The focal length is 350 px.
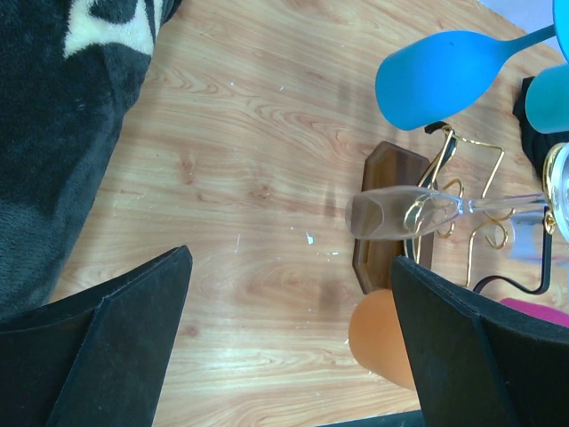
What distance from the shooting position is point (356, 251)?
1.521 feet

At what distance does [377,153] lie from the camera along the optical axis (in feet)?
1.607

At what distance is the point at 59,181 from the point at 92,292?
0.136 metres

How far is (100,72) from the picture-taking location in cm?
19.2

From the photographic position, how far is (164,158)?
1.190ft

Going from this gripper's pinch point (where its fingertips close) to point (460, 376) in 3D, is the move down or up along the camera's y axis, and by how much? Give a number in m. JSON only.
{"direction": "down", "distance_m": 0.022}

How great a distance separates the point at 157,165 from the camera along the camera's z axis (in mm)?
359

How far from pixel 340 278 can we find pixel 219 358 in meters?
0.177

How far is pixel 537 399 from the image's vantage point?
61 millimetres

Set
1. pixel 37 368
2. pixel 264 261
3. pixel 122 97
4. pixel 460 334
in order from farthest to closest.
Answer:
pixel 264 261, pixel 122 97, pixel 460 334, pixel 37 368

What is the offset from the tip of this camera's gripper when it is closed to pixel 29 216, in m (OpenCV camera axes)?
(-0.135, -0.019, 0.029)

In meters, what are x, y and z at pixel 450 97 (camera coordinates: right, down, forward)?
(0.144, -0.107, 0.309)

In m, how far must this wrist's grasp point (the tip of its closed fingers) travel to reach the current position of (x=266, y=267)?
0.261

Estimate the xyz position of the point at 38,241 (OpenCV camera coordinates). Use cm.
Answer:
(-13.9, 1.4, 19.0)

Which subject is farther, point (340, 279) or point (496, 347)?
point (340, 279)

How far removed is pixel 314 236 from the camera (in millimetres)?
439

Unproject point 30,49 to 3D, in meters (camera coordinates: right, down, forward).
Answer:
(-0.112, -0.072, 0.148)

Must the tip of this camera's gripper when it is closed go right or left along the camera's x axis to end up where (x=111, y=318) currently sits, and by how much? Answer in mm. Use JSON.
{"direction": "left", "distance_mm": 44}

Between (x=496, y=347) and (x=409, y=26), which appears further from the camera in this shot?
(x=409, y=26)

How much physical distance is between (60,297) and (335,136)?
359mm

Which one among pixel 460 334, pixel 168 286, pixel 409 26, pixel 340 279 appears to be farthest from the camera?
pixel 409 26

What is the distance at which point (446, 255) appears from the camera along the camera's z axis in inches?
21.54

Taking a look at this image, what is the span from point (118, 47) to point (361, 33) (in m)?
0.402

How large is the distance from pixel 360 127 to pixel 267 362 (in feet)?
1.083

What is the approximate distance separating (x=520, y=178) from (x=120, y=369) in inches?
29.74

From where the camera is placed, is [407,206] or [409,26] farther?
[409,26]

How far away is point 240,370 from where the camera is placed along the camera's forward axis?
38.2 cm
